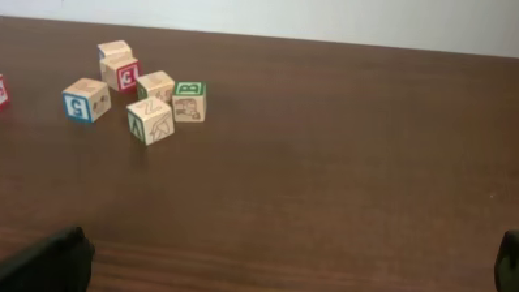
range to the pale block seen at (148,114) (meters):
0.381
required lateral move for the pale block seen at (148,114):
left
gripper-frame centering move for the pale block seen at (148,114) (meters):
left: 0.131, down: 0.103
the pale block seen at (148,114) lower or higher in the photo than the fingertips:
higher
